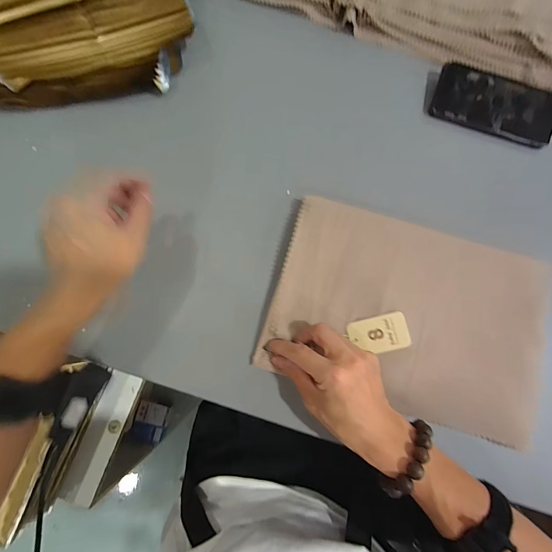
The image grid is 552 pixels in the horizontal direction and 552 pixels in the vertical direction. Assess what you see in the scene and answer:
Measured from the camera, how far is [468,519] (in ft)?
0.825

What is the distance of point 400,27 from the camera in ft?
1.362

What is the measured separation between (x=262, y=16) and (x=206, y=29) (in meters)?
0.084

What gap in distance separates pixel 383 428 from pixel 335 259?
182mm

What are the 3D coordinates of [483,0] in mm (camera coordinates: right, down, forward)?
(278, -368, 396)

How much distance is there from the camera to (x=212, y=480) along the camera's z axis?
1.359ft

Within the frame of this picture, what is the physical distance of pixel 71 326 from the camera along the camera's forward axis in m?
0.258

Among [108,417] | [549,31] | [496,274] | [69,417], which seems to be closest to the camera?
[69,417]

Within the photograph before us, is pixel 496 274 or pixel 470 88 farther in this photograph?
pixel 470 88

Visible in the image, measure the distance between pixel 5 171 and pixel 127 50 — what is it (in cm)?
22.0

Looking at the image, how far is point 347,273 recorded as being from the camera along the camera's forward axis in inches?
13.73

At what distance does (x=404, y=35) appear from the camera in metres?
0.416

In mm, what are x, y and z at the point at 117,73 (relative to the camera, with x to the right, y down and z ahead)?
(-206, -263, 395)

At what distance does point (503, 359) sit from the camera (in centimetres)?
32.3

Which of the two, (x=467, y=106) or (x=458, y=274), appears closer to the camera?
(x=458, y=274)

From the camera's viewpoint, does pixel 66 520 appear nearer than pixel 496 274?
No

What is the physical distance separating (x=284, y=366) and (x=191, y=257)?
0.172 m

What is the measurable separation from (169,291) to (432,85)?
17.83 inches

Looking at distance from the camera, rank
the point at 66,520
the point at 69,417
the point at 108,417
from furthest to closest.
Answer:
1. the point at 66,520
2. the point at 108,417
3. the point at 69,417

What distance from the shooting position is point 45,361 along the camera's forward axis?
0.824ft

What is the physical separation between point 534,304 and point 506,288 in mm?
38

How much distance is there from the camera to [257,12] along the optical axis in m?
0.436

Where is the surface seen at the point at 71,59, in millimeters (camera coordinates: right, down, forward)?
(-254, -269, 380)
